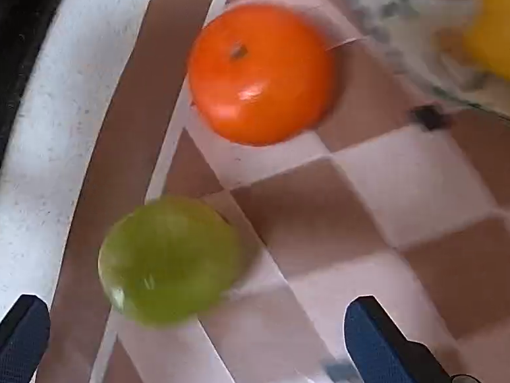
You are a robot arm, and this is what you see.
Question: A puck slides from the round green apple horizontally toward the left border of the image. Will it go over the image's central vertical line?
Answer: no

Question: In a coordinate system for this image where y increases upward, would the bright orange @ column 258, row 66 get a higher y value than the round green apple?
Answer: yes

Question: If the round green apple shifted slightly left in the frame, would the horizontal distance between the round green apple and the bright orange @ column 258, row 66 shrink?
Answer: no

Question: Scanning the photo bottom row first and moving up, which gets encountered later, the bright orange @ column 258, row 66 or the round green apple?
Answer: the bright orange

